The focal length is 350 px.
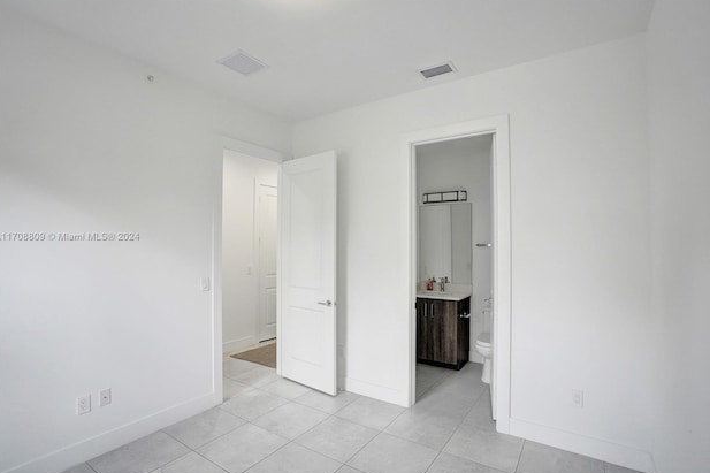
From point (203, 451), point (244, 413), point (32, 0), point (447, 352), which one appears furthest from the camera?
point (447, 352)

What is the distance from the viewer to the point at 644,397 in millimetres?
2091

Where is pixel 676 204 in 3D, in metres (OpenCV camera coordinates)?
(1.50, -0.15, 1.61)

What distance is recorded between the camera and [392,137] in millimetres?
3162

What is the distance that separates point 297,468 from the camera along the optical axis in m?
2.17

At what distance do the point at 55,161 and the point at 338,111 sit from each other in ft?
7.50

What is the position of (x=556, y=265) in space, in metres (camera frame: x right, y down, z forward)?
(1.39, 0.20, 2.39)

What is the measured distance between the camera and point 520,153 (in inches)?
99.9

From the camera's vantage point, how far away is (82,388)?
7.43ft

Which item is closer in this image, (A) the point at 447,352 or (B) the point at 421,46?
(B) the point at 421,46

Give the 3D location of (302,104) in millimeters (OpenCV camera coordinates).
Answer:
(-504, -1265, 3352)

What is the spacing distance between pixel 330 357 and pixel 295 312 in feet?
2.05

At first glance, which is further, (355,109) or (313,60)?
(355,109)

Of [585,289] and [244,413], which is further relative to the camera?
[244,413]

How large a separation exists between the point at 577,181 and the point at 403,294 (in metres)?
1.56

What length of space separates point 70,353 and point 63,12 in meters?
2.03

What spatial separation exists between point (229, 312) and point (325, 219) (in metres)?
2.31

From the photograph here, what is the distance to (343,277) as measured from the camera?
346 cm

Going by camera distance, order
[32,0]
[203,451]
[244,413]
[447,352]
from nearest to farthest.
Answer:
[32,0], [203,451], [244,413], [447,352]

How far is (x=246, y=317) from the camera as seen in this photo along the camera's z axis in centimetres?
495

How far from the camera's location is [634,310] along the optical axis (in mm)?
2151

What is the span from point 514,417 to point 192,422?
2.45m

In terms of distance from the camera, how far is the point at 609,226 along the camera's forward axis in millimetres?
2225
